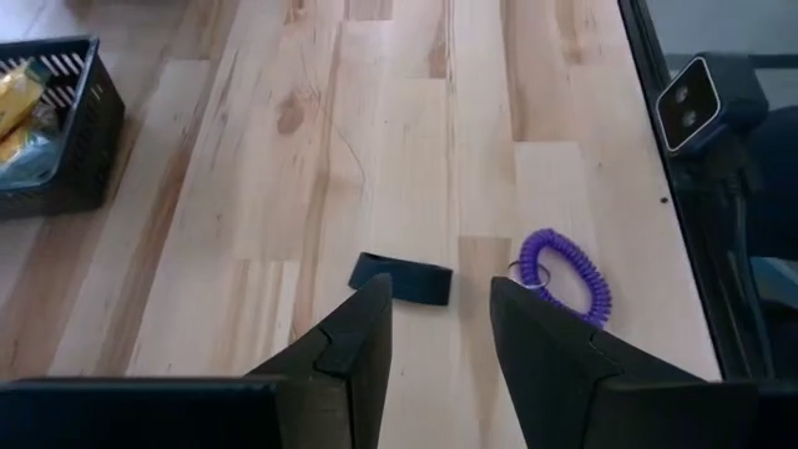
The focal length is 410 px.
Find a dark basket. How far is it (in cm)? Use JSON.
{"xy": [81, 94], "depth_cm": 23.6}
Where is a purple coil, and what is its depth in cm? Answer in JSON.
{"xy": [546, 238], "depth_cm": 23.2}
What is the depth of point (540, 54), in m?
0.304
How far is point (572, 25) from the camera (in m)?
0.315
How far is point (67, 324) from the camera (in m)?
0.232
